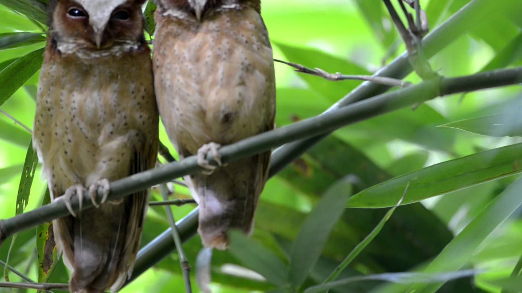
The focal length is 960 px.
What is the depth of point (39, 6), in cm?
65.3
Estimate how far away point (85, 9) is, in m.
0.644
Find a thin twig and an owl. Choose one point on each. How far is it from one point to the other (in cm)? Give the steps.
Thin twig: pixel (344, 77), depth ≈ 55.5 cm
Owl: pixel (96, 127), depth ≈ 65.5 cm
Offset in the image plane ≈ 15.7 cm
Depth offset = 65.5 − 55.5 = 10.0 cm
Distance = √(offset in the image plane² + depth offset²) = √(15.7² + 10.0²) = 18.6 cm
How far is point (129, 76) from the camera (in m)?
0.661
